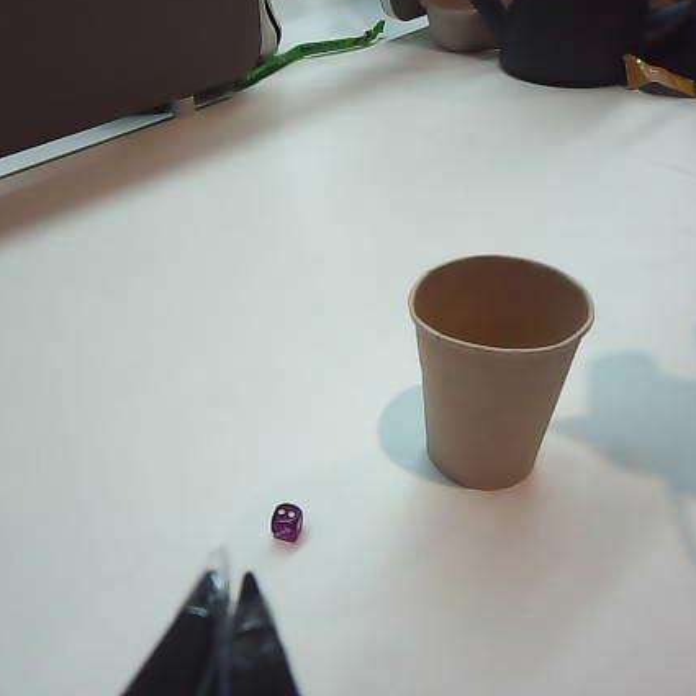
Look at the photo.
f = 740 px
Prompt: Sideways, where's the paper cup compared to the fingertips?
Response: 8.7 cm to the right.

Prompt: Along the line the hand is pointing, how far ahead of the fingertips does the paper cup lie?
Response: About 18.3 cm.

Prompt: Where along the depth axis is the purple dice, counting from the camera?
Response: About 33.2 cm.

